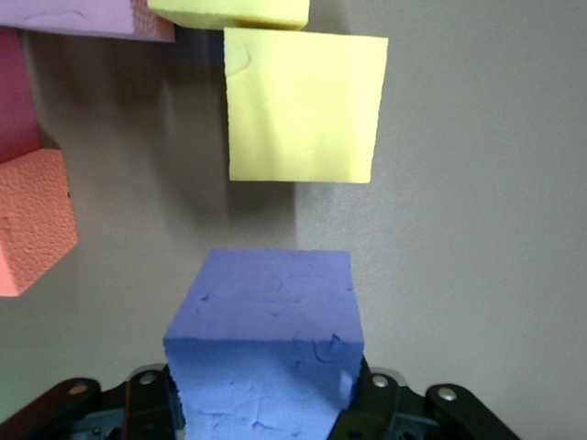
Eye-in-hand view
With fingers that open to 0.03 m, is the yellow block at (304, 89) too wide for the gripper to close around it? Yep
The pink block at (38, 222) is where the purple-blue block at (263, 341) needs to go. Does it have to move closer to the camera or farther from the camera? Farther
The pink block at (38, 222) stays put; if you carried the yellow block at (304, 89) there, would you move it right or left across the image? Left
